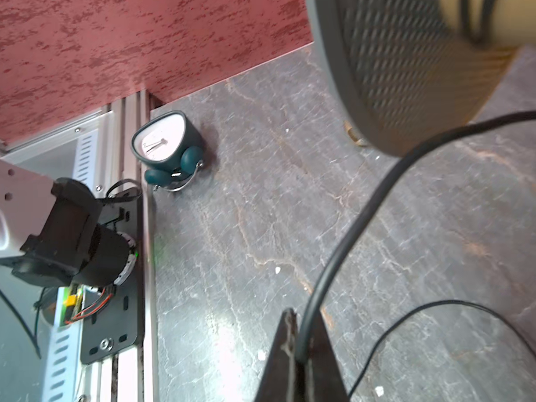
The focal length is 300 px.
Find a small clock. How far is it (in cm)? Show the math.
Location: (166, 145)
Opposite edges: (154, 119), (185, 183)
Size in pixels = sqrt((185 - 154)**2 + (183 - 119)**2) = 71 px
True size ~ 10.1 cm
Distance from the camera = focal length * true size / size in pixels = 300 * 10.1 / 71 = 42.7 cm
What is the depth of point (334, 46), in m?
0.089
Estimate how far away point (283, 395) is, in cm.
6.2
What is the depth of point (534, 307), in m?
0.275
